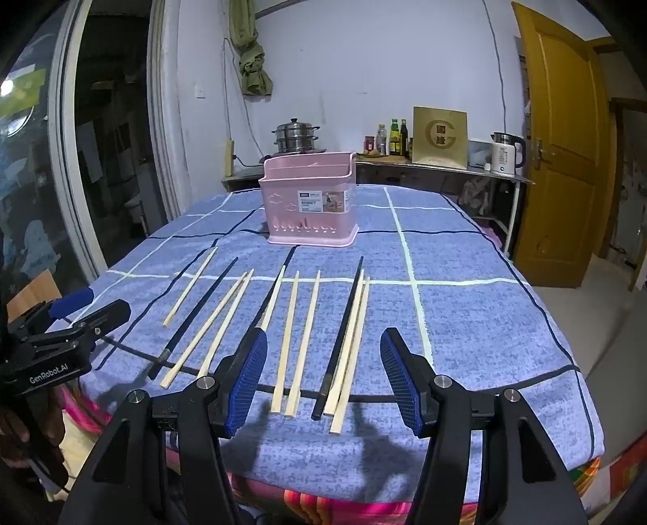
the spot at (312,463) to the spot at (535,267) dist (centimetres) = 179.7
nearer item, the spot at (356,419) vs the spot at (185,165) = spot at (356,419)
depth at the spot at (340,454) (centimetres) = 11.4
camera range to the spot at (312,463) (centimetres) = 11.0
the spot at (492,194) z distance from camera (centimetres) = 131.2
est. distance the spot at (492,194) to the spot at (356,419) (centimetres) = 172.1
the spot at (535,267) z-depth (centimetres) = 119.4
